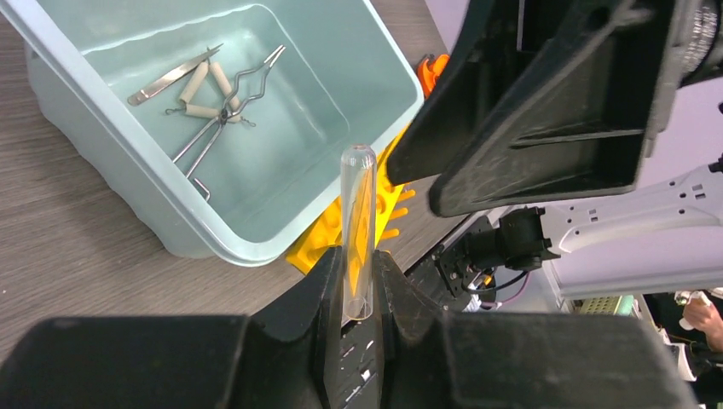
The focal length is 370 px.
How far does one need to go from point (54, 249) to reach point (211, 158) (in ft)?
0.485

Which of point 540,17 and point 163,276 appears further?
point 163,276

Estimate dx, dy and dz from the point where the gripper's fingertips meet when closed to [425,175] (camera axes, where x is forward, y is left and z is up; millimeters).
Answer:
(29, -34, 32)

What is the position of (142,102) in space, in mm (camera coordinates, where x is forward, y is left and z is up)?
(333, 200, 93)

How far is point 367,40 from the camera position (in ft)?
1.283

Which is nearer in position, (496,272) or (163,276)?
(163,276)

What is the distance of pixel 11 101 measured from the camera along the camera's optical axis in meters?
0.274

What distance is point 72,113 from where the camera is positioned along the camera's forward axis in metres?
0.237

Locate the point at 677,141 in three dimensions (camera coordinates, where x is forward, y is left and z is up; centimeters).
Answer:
(64.8, -56.2, 11.2)

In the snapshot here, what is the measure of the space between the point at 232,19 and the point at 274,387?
1.419 feet

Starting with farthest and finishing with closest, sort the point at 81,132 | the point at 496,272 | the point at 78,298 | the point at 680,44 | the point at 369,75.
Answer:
the point at 496,272, the point at 369,75, the point at 78,298, the point at 81,132, the point at 680,44

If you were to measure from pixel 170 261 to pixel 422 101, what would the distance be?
29.2cm

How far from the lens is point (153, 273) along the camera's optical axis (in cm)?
30.8

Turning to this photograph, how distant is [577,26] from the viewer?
0.124 meters

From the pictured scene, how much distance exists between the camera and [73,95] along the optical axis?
21.4 centimetres

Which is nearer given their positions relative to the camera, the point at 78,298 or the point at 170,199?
the point at 170,199

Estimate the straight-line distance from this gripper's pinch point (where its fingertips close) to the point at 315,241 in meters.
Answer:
0.234

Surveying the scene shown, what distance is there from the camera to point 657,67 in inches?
5.01

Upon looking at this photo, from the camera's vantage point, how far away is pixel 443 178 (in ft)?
0.438

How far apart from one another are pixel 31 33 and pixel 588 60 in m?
0.243

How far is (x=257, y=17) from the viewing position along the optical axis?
0.421 meters

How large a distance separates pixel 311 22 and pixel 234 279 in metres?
0.288

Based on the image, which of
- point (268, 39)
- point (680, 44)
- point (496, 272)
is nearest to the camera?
point (680, 44)

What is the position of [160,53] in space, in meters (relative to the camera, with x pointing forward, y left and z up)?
(0.346, 0.191, 0.144)

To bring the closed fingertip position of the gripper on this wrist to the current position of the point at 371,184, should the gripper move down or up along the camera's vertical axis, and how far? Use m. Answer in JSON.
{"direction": "up", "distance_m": 0.025}

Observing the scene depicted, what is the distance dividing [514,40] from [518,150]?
7.0cm

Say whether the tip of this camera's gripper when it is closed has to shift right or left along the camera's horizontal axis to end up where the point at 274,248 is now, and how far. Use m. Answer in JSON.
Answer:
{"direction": "left", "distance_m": 0.050}
